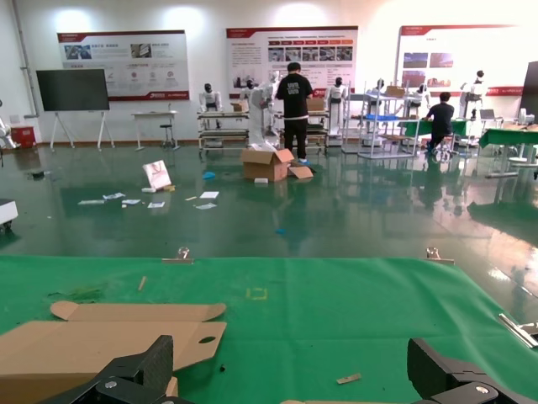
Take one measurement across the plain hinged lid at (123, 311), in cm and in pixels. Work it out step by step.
True span ≈ 29.7 cm
Opposite edges: (50, 310), (221, 314)
Span in the image = √((221 - 50)² + (314 - 310)²) = 171 px
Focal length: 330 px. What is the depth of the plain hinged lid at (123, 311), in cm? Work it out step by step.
Distance = focal length · true span / span in the image = 330 · 29.7 / 171 = 57.3 cm
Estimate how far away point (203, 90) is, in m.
7.232
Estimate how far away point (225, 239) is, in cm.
302.6
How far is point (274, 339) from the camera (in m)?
0.512
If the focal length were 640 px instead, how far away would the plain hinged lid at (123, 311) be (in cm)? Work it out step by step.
Distance = focal length · true span / span in the image = 640 · 29.7 / 171 = 111.2 cm
